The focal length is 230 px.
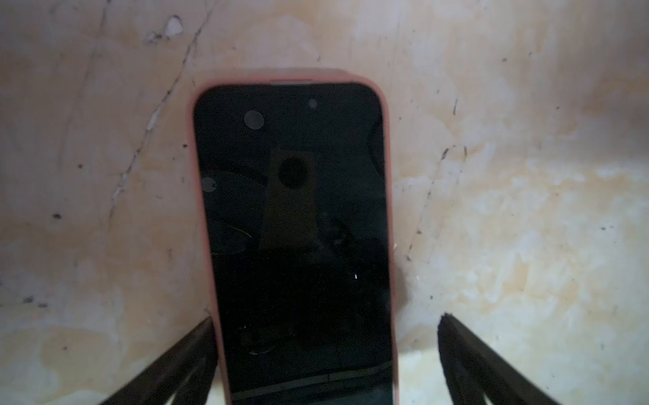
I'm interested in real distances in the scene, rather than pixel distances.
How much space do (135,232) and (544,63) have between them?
196 millimetres

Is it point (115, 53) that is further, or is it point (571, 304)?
point (571, 304)

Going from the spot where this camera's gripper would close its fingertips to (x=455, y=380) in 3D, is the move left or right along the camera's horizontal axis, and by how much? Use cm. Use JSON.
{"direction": "right", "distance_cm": 4.7}

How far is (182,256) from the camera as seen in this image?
0.09 metres

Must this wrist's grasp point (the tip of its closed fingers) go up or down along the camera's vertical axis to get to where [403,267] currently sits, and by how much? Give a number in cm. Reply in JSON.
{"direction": "up", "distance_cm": 2.1}

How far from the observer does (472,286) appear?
0.12 m

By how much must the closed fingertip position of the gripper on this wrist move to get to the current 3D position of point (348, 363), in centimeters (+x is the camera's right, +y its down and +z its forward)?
(0.9, 1.7, 0.8)

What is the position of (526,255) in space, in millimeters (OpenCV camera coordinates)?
(105, 28, 121)

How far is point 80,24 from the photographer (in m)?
0.08

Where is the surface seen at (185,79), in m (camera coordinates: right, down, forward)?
(-0.054, -0.043, 0.086)

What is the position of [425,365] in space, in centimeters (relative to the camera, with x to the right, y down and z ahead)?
(5.0, 7.9, 11.8)

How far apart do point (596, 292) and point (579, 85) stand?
0.359 feet

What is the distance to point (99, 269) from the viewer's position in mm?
88

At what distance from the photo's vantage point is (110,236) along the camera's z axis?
0.09 m

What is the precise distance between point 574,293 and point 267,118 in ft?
0.61

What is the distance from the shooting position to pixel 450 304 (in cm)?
11.6

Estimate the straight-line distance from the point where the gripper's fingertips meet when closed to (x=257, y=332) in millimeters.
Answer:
29

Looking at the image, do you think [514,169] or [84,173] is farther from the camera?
[514,169]

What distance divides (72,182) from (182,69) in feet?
0.18

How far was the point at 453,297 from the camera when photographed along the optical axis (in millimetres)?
116

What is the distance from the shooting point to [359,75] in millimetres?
97

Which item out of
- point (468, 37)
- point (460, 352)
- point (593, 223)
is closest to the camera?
point (460, 352)

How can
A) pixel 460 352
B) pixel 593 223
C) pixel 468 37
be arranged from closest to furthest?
pixel 460 352 → pixel 468 37 → pixel 593 223

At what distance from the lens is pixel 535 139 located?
0.377 ft

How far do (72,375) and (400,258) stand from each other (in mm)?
142

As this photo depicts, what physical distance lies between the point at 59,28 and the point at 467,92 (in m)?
0.16

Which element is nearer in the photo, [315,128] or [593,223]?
[315,128]
